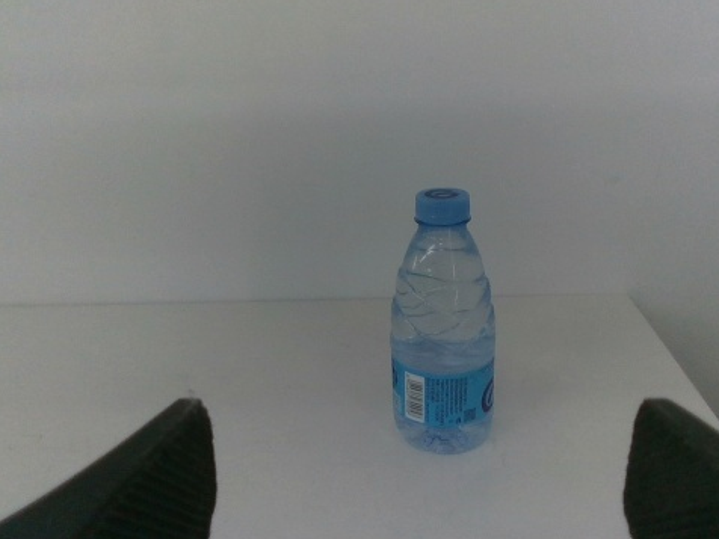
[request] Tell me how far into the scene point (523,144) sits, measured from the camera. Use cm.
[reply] Close to 57.8 cm.
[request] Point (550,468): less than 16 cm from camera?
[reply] Nope.
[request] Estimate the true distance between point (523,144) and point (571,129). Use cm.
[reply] About 4.1 cm, straight-line.
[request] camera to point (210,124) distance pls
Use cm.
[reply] Depth: 58.5 cm.
